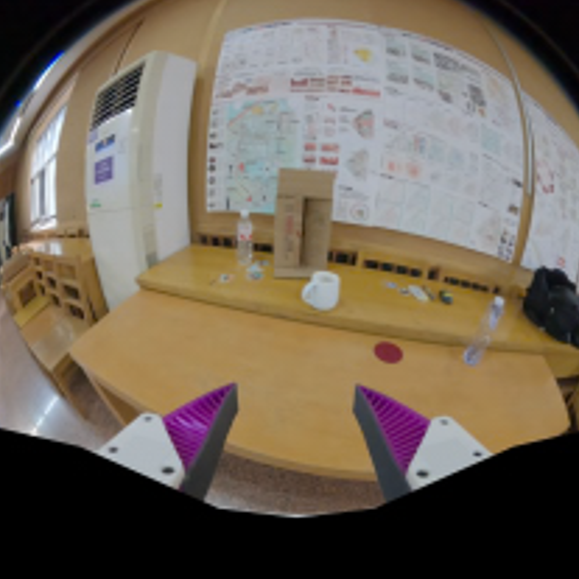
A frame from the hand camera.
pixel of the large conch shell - Large conch shell not found
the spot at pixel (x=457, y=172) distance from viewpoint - 81.2 cm
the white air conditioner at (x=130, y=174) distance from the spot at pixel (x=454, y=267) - 153.3 cm
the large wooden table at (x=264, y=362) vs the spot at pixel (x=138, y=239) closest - The large wooden table at (x=264, y=362)
